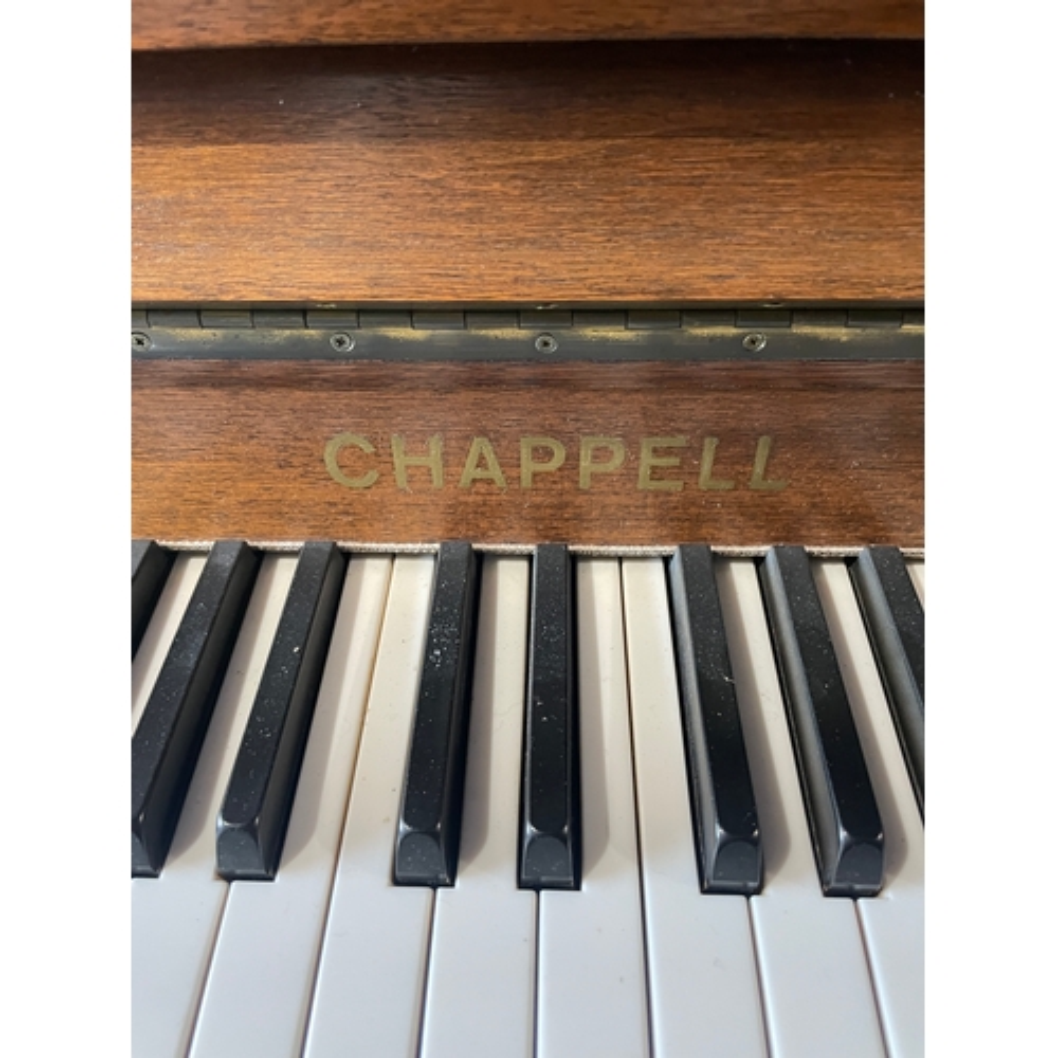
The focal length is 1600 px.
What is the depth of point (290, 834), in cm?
39.4
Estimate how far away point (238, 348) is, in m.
0.424
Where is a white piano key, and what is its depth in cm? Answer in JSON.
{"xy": [163, 629], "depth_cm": 44.4}
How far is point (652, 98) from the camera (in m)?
0.402
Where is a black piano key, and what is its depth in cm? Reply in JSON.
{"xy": [441, 728], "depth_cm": 39.9}
